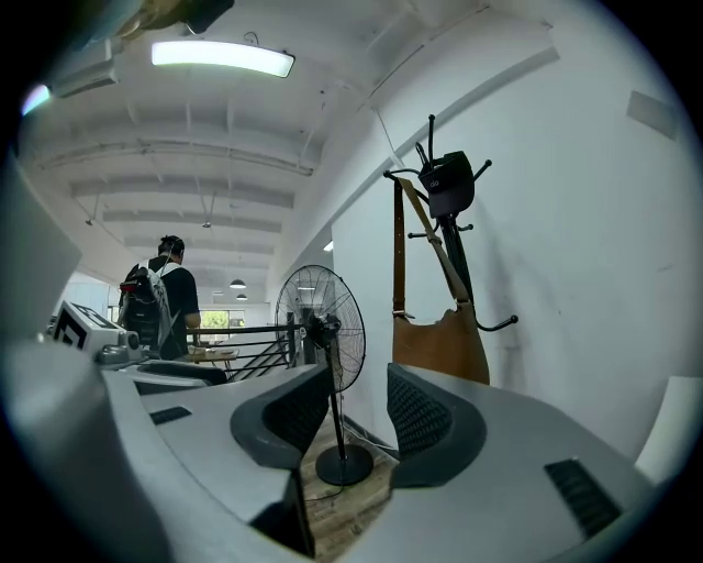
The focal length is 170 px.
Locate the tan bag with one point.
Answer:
(442, 343)

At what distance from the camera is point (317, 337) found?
0.99m

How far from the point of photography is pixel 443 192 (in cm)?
37.5

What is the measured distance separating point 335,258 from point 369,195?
0.73 meters

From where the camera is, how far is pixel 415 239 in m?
0.92

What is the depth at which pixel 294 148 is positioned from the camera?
2034 millimetres

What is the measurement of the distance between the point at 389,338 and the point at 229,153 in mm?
3137

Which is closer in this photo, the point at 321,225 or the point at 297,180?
the point at 321,225

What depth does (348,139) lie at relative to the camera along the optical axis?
1558 millimetres

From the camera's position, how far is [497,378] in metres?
0.49

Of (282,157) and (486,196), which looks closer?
(486,196)

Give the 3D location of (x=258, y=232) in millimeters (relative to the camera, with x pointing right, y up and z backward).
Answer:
(-2465, 1289, -3864)

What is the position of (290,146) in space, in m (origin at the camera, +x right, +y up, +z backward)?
(-0.948, 2.027, -1.990)

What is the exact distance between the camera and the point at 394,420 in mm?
91

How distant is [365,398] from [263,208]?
12.794ft

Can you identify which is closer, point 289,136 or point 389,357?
point 389,357

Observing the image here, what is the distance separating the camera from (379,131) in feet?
3.73

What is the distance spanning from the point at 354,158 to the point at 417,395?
1.89 metres
